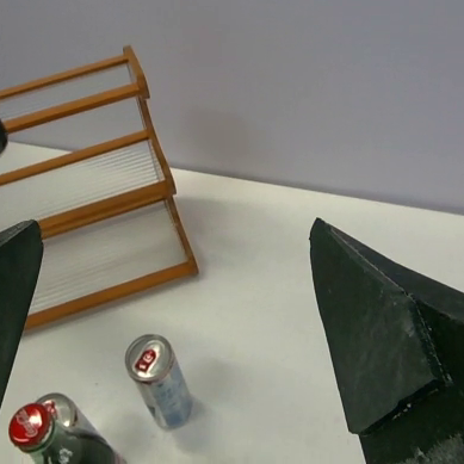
For the can near <149, 359>, the width is 2 in.
